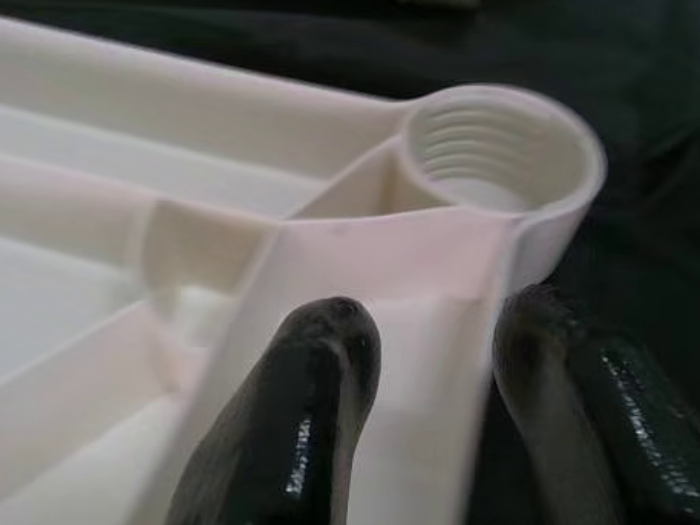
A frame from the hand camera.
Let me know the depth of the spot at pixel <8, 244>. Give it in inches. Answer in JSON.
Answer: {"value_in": 6.7}
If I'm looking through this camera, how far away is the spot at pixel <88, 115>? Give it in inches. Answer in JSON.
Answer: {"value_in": 8.1}
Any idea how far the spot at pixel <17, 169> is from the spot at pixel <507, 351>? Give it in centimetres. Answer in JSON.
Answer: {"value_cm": 14.6}
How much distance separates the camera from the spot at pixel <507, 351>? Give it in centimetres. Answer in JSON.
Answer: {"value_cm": 9.0}
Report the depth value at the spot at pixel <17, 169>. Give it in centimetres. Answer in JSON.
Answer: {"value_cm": 17.4}
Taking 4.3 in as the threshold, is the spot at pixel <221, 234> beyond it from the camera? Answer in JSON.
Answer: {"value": true}
